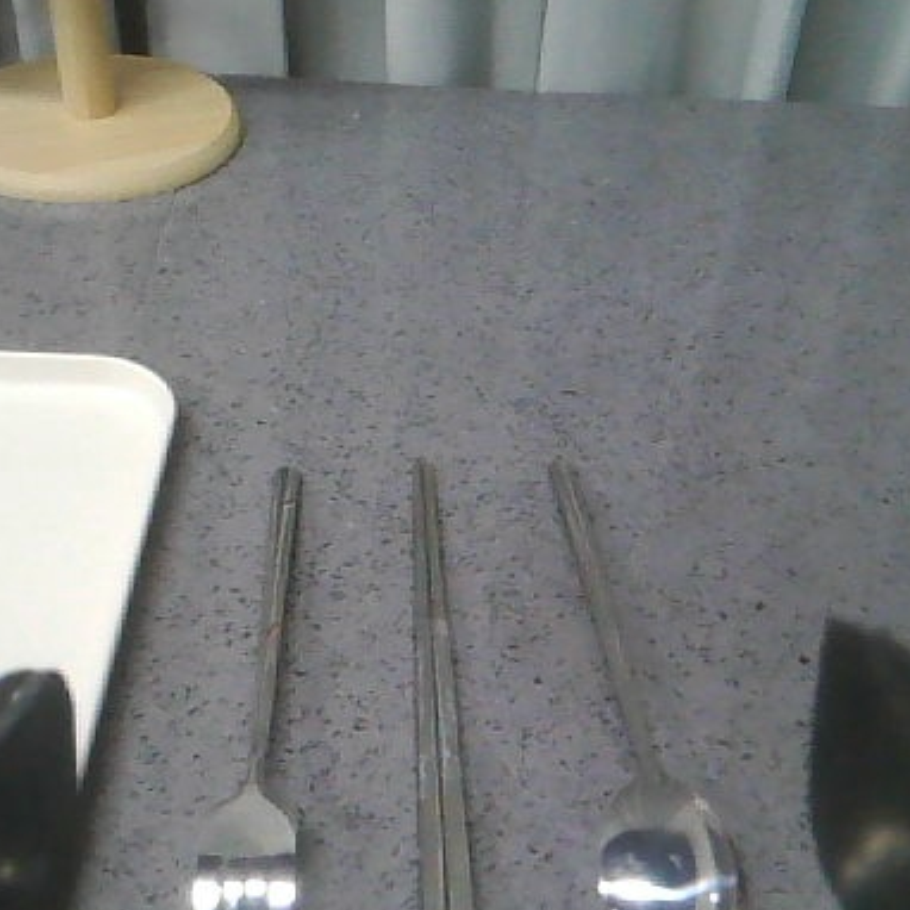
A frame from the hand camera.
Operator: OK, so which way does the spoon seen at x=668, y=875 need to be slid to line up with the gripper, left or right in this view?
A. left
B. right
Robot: A
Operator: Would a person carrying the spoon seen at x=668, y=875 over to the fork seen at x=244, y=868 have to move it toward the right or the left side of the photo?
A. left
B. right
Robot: A
